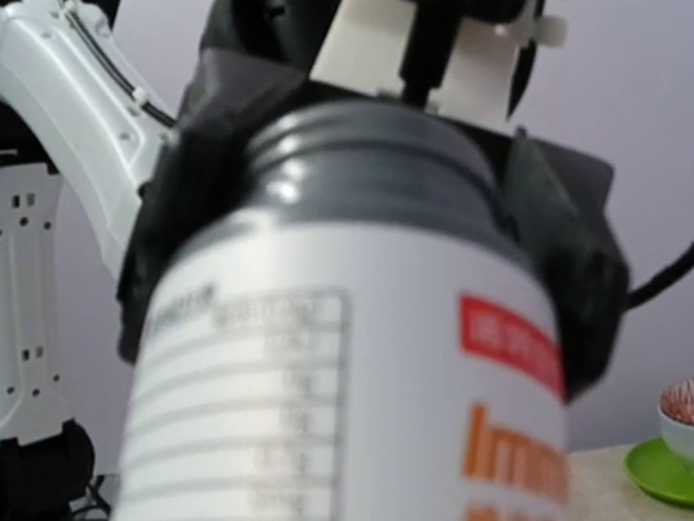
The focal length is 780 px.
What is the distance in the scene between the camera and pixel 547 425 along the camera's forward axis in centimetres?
6.9

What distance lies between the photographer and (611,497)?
0.677 m

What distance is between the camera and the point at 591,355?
88 mm

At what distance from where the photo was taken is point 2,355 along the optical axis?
0.483m

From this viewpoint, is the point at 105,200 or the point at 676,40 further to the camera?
the point at 676,40

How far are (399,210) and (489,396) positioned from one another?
0.78 inches

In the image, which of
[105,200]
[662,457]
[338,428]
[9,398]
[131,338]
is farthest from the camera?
[662,457]

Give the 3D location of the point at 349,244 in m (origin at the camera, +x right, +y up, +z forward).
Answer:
(0.000, 0.001, 0.070)

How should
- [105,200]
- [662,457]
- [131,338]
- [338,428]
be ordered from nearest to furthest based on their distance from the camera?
[338,428]
[131,338]
[105,200]
[662,457]

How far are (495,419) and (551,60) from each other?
766 mm

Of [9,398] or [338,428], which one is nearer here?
[338,428]

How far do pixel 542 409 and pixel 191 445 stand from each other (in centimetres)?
3.2

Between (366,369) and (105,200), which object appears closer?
(366,369)

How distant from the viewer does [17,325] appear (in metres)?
0.480

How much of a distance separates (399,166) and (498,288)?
0.017m

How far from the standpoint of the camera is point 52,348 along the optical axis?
19.98 inches

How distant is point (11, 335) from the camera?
48.0 centimetres

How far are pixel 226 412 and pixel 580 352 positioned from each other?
0.046 m

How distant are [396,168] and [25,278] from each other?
44.9cm

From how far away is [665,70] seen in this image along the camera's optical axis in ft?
2.578

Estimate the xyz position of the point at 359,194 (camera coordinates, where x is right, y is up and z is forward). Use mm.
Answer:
(1, 6, 76)

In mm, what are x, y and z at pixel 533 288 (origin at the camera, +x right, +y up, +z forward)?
(19, -3, 78)

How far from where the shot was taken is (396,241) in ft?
0.232
